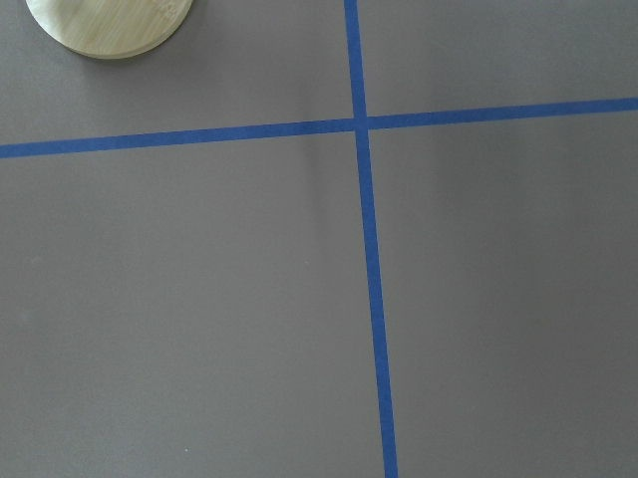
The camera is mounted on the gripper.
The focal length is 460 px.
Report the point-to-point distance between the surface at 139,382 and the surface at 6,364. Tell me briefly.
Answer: Roughly 10.0 cm.
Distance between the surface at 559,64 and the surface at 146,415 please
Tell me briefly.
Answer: 41.3 cm
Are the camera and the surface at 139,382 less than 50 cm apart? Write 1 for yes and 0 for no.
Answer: 1
